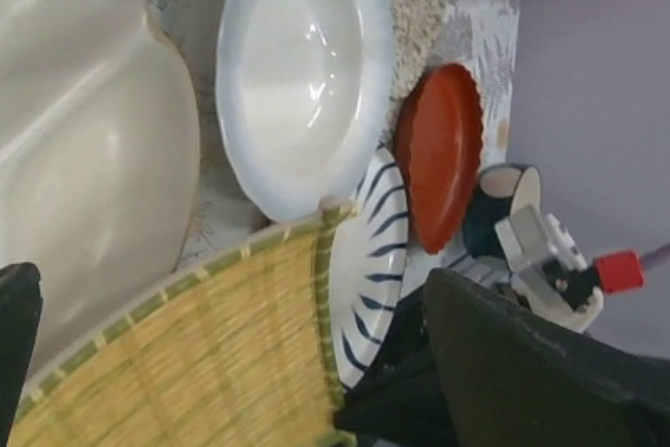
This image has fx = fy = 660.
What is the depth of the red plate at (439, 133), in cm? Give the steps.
Real size ≈ 17.1 cm
Edges: (438, 68), (438, 251)
Size in pixels = 251 − 68 = 183 px
Distance = focal length × real size / size in pixels = 660 × 17.1 / 183 = 61.7 cm
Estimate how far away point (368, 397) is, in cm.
40.5
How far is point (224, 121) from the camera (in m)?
0.318
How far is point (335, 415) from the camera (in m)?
0.412
